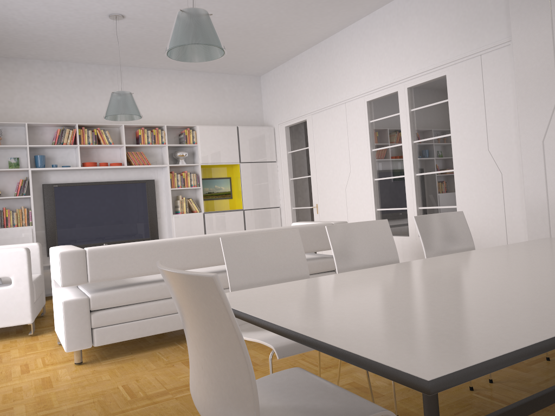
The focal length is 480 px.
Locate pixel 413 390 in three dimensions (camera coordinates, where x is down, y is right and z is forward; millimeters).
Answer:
(1055, 744, 2635)

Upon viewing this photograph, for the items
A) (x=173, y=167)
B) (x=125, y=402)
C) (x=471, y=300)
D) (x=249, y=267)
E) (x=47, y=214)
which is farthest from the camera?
(x=173, y=167)

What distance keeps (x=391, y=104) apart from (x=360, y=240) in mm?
3775

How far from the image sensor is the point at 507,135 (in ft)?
15.7

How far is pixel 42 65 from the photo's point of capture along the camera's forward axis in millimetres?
7267

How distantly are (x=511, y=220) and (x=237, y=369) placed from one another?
14.3ft

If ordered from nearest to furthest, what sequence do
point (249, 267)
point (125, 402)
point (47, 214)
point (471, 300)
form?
1. point (471, 300)
2. point (249, 267)
3. point (125, 402)
4. point (47, 214)

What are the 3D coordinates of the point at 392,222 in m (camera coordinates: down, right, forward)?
(0.32, 1.52, 6.33)

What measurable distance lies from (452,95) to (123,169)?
5.05 metres

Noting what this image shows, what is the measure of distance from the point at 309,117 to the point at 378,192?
6.33ft

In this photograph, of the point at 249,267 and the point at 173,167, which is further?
the point at 173,167

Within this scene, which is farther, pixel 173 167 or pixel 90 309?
pixel 173 167

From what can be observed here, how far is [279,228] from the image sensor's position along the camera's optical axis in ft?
14.3

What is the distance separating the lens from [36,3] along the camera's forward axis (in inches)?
211

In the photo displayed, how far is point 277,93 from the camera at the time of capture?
8.63 metres

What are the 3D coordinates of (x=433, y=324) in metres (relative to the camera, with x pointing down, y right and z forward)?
(0.34, 0.42, 1.29)

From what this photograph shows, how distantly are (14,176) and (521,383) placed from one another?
22.4 ft

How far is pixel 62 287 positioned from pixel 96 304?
2.14 feet

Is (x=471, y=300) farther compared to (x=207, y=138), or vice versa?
(x=207, y=138)

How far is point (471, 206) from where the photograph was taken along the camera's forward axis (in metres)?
5.20

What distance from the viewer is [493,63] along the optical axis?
4.87 m

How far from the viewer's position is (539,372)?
2749mm

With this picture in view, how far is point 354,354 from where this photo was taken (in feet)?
3.62
